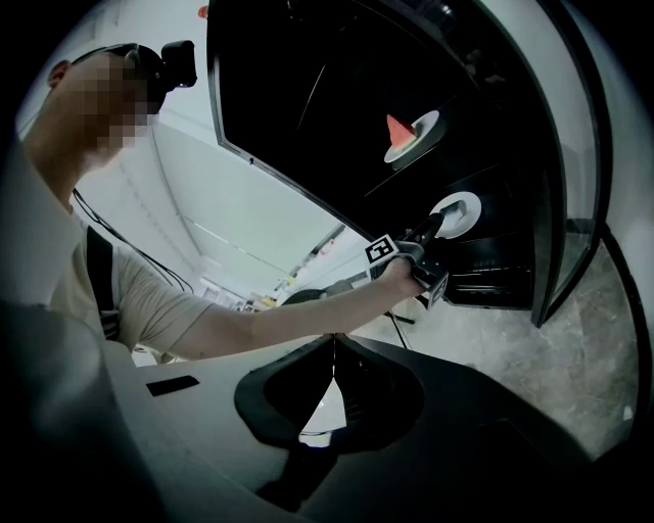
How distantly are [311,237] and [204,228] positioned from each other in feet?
5.567

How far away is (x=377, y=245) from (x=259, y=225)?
1426 millimetres

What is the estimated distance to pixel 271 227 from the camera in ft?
4.588

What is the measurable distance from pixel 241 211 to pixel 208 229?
0.992 m

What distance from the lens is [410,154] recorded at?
22.5 centimetres

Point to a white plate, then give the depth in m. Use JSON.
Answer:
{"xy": [471, 210], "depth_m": 0.247}

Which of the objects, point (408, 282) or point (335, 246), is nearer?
point (408, 282)

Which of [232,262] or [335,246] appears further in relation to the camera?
[232,262]

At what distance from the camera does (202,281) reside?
12.807 ft

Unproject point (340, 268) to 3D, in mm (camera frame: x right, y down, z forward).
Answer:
(58, 62, 1348)

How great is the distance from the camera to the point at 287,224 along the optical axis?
1.310 m

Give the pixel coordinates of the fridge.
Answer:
(308, 93)

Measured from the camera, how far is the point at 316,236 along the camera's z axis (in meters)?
1.384

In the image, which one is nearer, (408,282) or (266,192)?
(408,282)

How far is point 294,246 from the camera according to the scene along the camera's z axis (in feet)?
5.267

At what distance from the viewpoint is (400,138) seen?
0.233 meters

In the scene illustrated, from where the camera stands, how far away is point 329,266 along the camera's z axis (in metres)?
1.371

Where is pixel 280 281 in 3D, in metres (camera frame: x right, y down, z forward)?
(-0.942, 0.357, 2.608)

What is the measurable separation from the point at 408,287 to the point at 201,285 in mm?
5630
